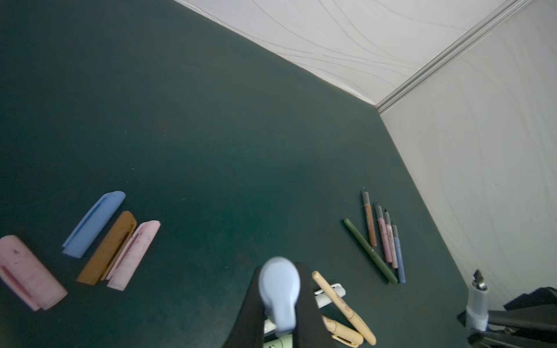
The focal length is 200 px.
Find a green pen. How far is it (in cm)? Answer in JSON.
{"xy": [376, 259], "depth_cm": 35.3}
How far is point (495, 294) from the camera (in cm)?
50.4
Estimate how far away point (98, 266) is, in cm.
16.0
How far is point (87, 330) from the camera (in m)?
0.150
